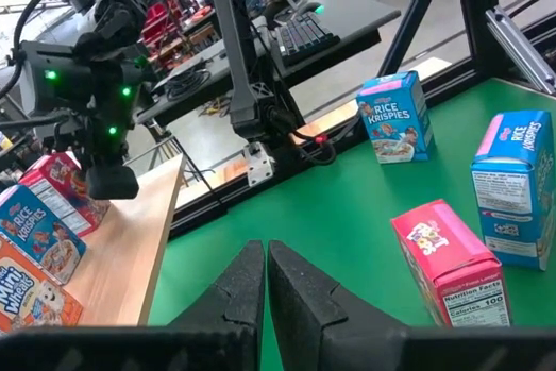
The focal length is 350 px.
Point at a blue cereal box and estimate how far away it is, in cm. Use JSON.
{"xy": [512, 165], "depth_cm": 25.4}
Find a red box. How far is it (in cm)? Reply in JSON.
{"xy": [456, 269], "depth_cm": 21.7}
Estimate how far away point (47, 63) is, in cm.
35.6
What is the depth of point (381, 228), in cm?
43.7
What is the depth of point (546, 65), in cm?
47.2
